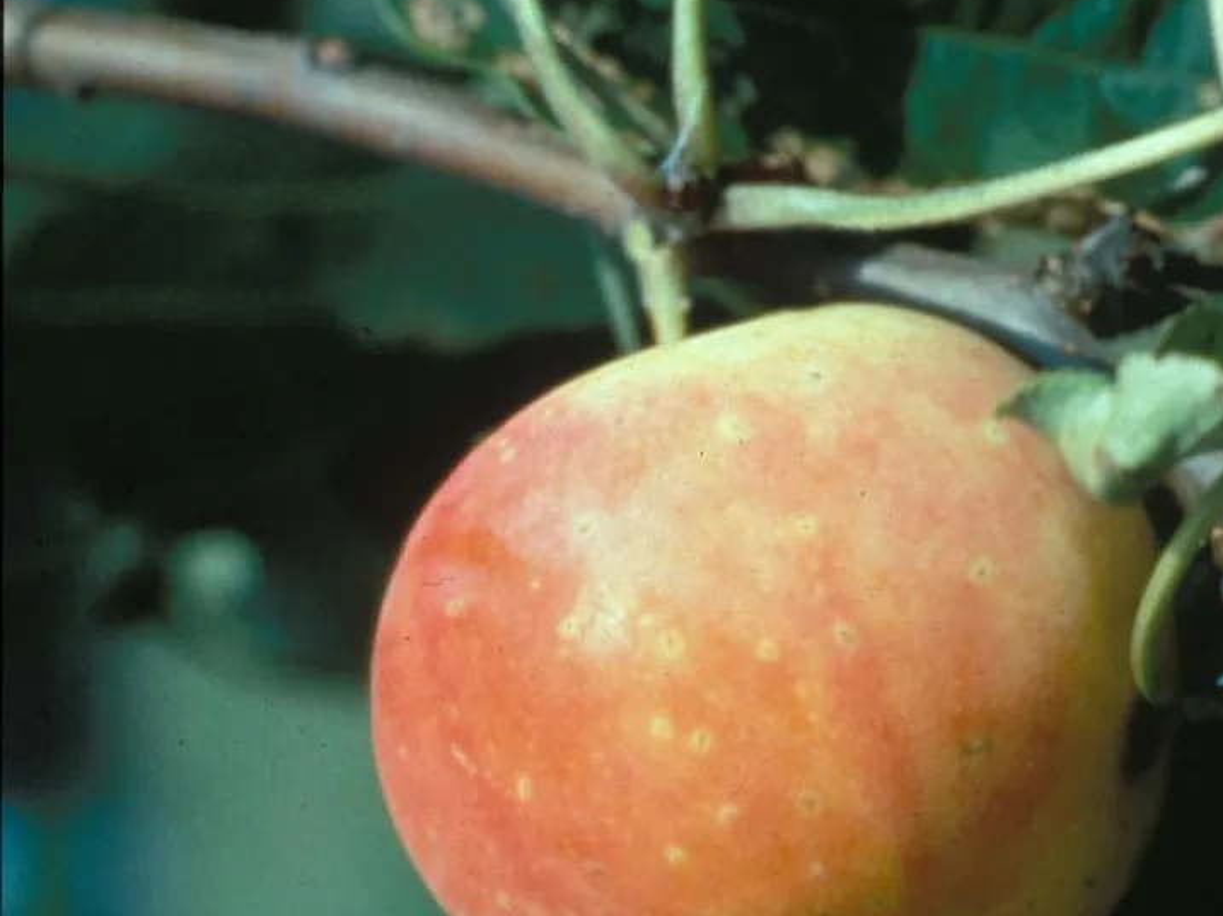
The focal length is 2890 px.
- How much is the distance from the thin green stem near column 995, row 190 to the apple near column 768, row 688? Round it.
- Approximately 5 cm
- How much is the distance from the green leaf near column 1143, row 405 to the point at column 490, row 823? Round it.
- Approximately 7 cm
- How much is the distance from the point at column 1191, row 858 to the point at column 449, row 597? Round it.
- Approximately 8 cm
- What's the depth of the green leaf near column 1143, row 405 in this frame? Round it.
- Approximately 20 cm
